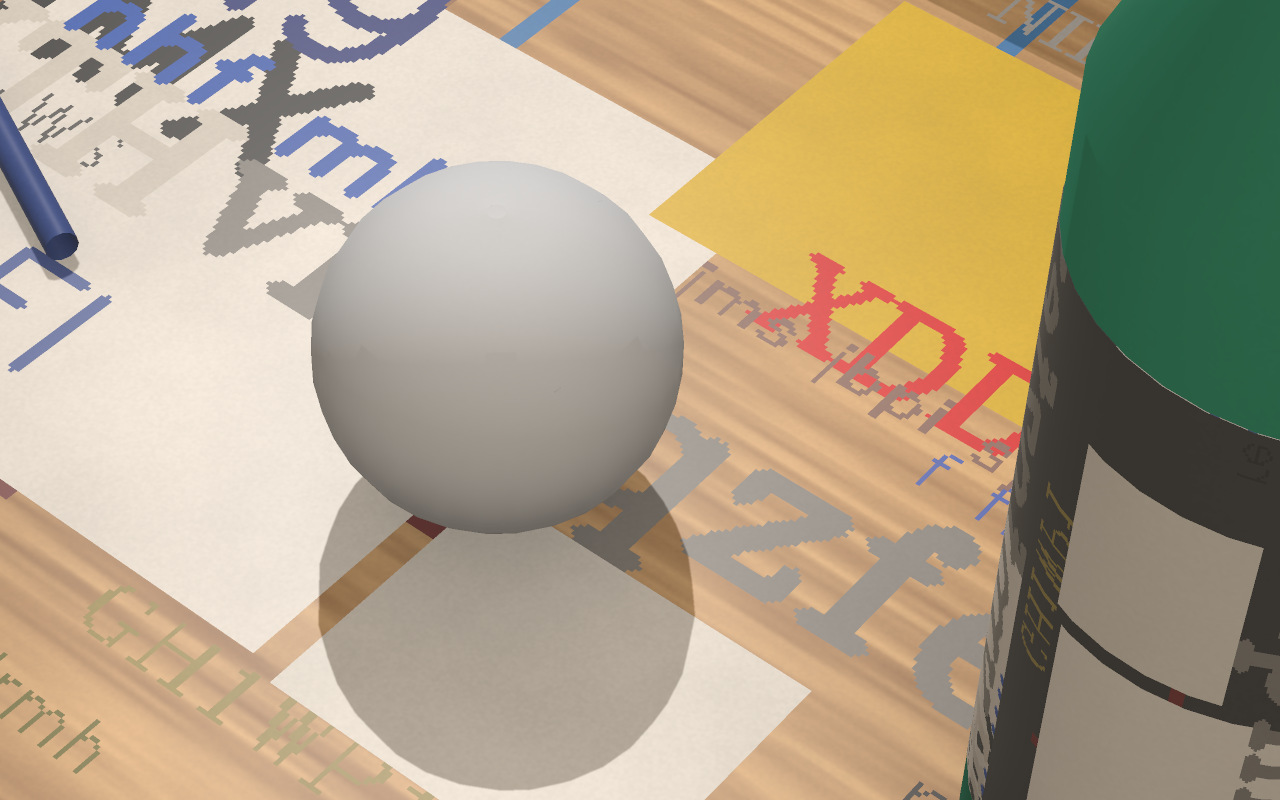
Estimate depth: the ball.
around 0.412 meters
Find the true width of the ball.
around 0.051 meters
